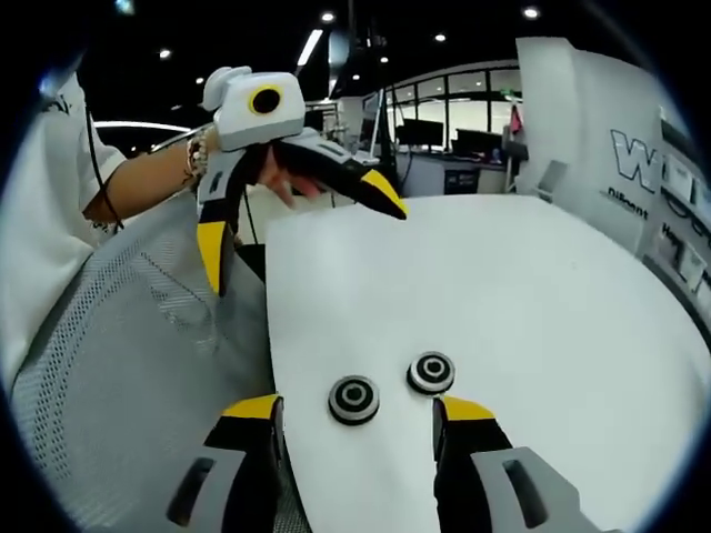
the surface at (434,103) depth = 108.3 inches
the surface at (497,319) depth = 10.1 inches
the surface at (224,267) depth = 5.4 inches
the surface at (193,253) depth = 8.6 inches
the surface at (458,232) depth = 17.8 inches
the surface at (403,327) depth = 10.3 inches
